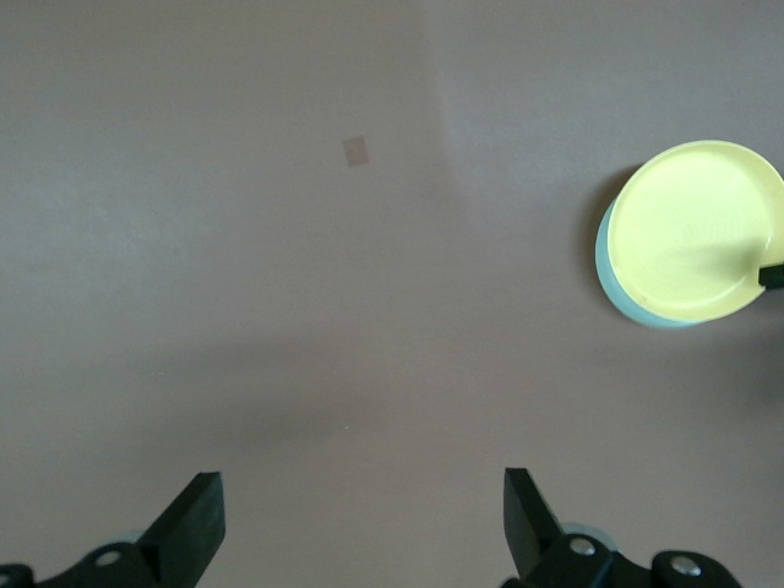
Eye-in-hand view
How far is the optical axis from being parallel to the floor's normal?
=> 7 degrees
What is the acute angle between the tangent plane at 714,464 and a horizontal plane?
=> 0 degrees
